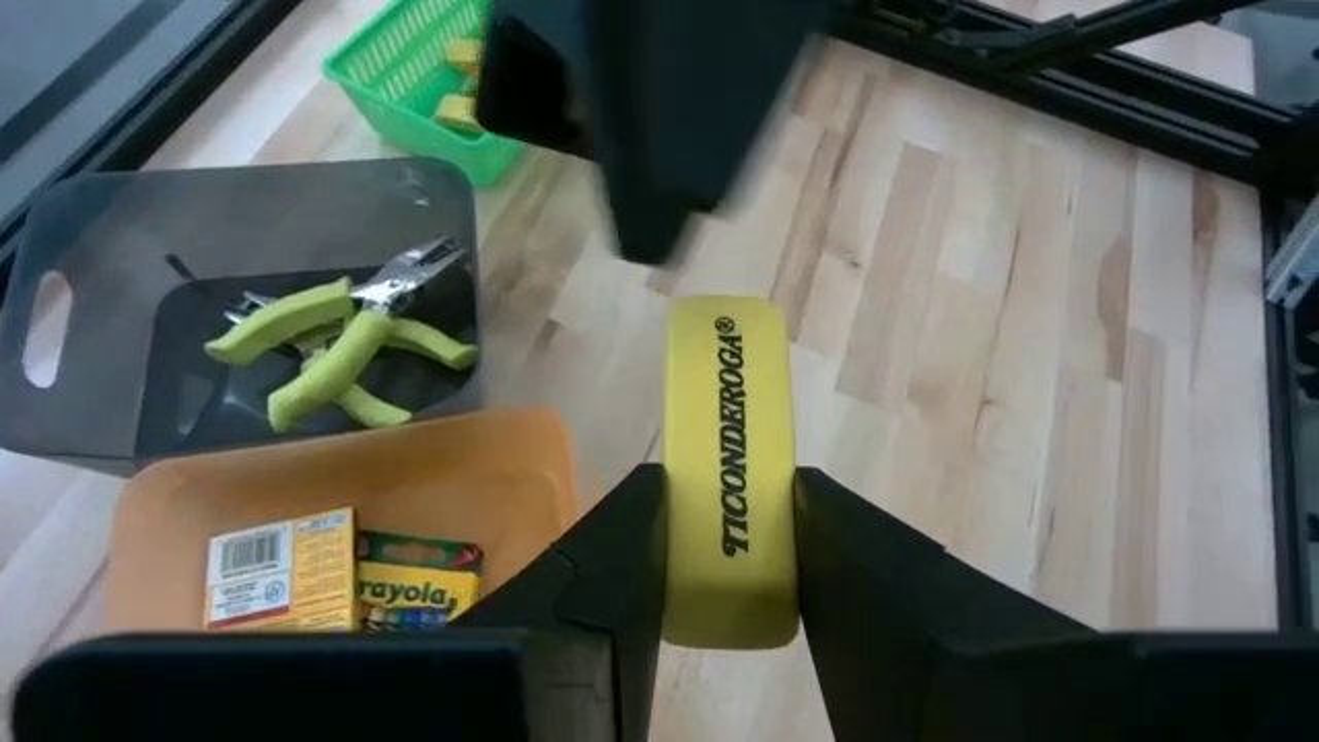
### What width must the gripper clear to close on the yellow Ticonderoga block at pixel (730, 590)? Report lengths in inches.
Maybe 0.7 in.

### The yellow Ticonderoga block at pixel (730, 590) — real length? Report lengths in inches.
I'd guess 2.2 in.

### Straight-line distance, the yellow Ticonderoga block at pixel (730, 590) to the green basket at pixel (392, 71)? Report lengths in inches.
Somewhere around 17.3 in.

